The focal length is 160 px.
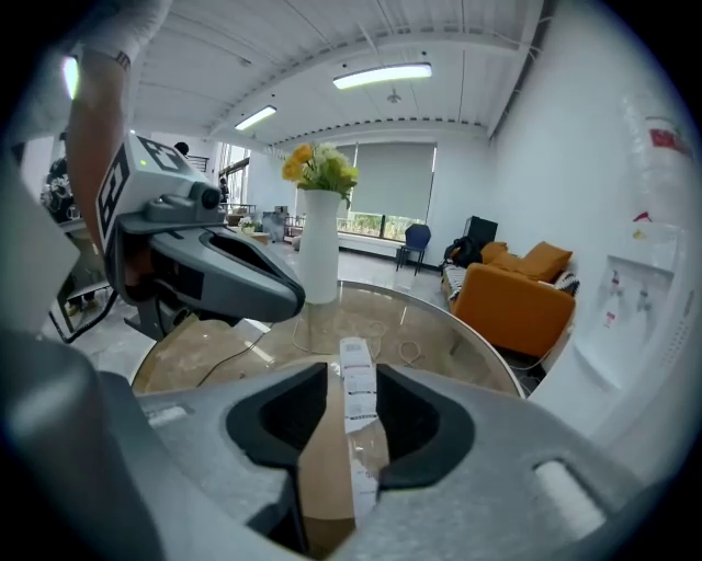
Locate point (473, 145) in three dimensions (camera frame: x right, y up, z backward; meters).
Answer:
(2.312, 2.612, -2.199)

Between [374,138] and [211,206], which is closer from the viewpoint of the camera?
[211,206]

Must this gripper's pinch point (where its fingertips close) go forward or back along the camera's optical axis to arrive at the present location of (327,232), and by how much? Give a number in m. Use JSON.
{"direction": "forward", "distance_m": 0.224}

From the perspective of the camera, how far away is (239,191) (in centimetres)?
498.1

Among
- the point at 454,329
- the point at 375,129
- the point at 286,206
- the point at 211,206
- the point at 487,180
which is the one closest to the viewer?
the point at 211,206

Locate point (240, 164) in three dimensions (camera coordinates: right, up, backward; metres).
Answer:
(-4.235, 4.413, -4.784)

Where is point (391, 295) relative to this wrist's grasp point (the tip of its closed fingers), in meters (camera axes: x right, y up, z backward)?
(0.125, 0.009, -0.391)

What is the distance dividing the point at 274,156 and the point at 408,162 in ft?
12.304

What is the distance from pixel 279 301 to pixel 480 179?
3828mm

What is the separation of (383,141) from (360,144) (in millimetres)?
564

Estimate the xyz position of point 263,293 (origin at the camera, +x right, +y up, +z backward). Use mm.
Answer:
(-51, -7, -88)

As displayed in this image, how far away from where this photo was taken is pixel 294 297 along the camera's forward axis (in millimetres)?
101

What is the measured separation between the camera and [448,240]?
9.598 ft

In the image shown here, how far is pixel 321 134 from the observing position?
3200mm

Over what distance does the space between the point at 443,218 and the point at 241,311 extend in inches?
139.73

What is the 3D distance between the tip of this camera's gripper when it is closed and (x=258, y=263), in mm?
93

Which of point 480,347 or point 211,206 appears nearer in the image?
point 211,206

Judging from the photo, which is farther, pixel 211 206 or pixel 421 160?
pixel 421 160

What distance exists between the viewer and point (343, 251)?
13.191 feet

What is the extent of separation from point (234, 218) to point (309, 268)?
17.552 ft

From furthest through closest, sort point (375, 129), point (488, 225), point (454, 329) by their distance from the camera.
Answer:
point (375, 129)
point (488, 225)
point (454, 329)

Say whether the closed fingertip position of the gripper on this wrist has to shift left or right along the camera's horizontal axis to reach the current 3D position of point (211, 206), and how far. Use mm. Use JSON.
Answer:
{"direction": "left", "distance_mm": 115}

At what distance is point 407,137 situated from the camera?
270.0 cm

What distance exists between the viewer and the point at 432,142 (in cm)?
256.6

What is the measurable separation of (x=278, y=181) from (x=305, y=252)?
16.669 ft

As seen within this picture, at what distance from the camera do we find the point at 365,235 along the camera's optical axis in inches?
153.61

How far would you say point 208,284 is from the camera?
0.251 ft
